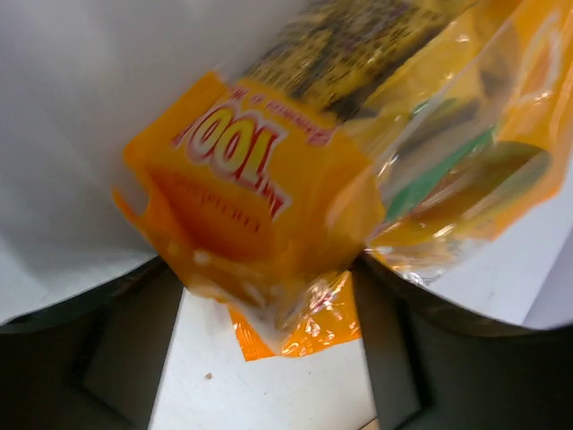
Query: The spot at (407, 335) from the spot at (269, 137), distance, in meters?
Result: 0.064 m.
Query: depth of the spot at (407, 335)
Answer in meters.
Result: 0.084 m.
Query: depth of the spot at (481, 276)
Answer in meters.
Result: 0.406 m.
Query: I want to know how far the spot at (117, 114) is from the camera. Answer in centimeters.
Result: 11.3 cm.
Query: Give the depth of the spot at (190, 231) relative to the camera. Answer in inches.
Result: 4.2 in.
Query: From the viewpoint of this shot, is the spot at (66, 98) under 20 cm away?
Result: Yes.
